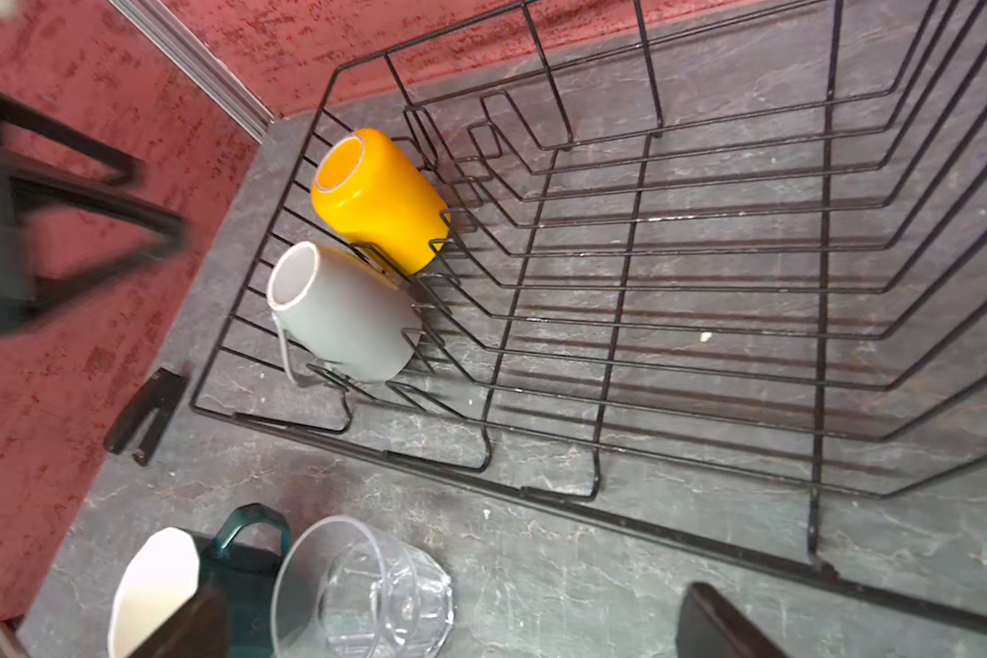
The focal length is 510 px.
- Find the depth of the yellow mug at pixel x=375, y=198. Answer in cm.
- I'd say 39.0 cm.
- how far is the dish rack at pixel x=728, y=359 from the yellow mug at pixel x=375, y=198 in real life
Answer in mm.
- Roughly 265 mm in a straight line.
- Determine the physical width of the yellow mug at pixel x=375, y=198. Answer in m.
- Best guess: 0.077 m.
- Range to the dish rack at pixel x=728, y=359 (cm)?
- About 31.6 cm from the camera.
